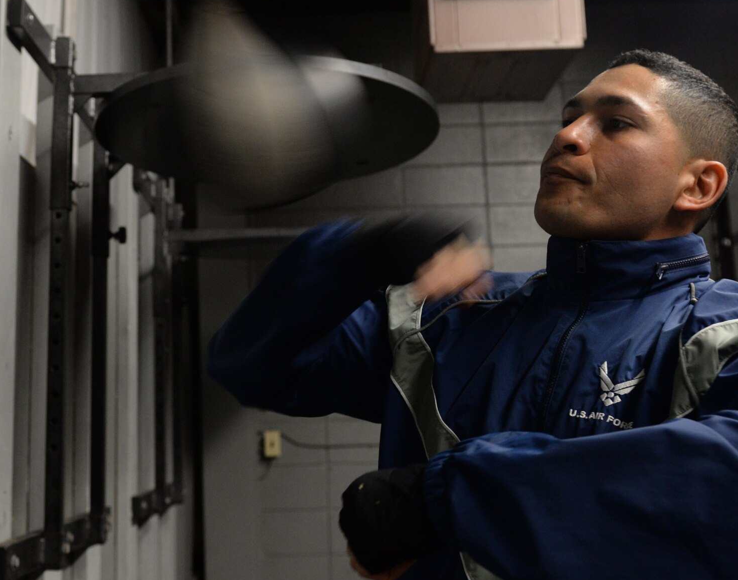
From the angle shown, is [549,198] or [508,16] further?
[508,16]

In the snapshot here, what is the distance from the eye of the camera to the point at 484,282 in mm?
1124

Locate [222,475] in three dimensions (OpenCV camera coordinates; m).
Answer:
(-0.61, 0.77, 3.62)

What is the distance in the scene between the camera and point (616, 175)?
1.06m

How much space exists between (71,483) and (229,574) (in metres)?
1.88

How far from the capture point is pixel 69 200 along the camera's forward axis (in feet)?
5.44

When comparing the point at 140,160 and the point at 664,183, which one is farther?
the point at 140,160

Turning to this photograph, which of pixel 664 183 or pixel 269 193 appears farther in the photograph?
pixel 664 183

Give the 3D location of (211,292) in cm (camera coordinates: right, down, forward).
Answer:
(-67, 1, 371)

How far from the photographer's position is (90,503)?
195 cm

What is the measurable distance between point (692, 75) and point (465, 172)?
8.84 feet

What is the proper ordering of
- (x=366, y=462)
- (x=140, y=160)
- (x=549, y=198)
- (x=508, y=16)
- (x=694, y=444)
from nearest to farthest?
(x=694, y=444), (x=549, y=198), (x=140, y=160), (x=508, y=16), (x=366, y=462)

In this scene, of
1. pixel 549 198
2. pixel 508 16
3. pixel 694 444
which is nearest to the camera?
pixel 694 444

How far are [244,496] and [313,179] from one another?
307cm

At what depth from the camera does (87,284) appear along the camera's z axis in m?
1.96

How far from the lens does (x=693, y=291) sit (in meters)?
0.98

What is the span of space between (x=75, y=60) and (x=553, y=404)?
1.38m

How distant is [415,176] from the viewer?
3.84 m

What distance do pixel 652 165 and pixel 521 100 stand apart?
7.52 feet

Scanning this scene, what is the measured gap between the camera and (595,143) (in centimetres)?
108

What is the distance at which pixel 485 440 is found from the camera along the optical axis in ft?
2.49

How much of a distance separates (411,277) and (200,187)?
33 centimetres

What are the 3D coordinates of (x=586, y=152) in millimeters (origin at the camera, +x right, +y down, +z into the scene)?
(279, -176, 1068)
